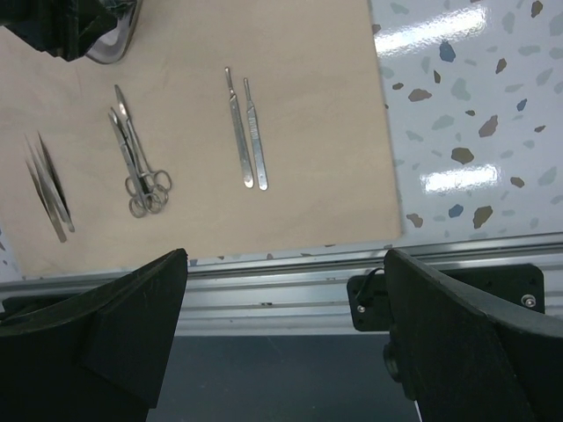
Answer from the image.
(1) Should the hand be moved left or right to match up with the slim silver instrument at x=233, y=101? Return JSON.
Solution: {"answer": "left"}
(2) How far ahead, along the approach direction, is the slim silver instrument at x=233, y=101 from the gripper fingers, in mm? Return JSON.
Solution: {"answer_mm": 263}
